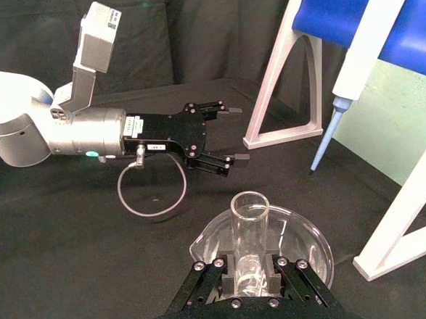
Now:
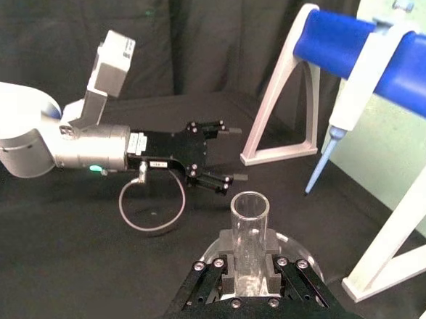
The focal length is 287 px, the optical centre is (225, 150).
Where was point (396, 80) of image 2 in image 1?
[403, 42]
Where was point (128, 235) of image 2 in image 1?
[129, 222]
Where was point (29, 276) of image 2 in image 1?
[30, 266]
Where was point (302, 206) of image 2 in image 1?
[309, 186]
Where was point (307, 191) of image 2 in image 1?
[313, 169]
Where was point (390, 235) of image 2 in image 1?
[403, 207]
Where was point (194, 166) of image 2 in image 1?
[193, 147]
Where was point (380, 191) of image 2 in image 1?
[390, 172]
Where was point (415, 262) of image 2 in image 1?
out of view
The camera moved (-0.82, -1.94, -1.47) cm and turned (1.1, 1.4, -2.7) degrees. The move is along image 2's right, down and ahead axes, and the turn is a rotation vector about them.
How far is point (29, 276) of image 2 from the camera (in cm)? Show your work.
Same point in image 1: (30, 266)
Lens distortion: small
Without the rotation = (30, 266) rotated by (-1.1, -1.4, 2.7) degrees = (12, 265)
Parallax in x = 12 − 29 = -17 px
Pixels from centre = 12 − 225 = -213 px
Depth = (focal length × move right − pixels from centre × move ahead) ÷ parallax = (287 × (-0.82) − (-213) × (-1.47)) ÷ (-17) = (-235.34 − 313.11) ÷ (-17) = -548.45 ÷ (-17) = 32.3 cm
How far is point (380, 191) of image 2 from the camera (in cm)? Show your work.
Same point in image 1: (390, 172)
Lens distortion: small
Without the rotation = (390, 172) rotated by (-1.1, -1.4, 2.7) degrees = (380, 185)
Parallax in y = 185 − 191 = -6 px, too small to triangulate
Depth ≈ 83.0 cm
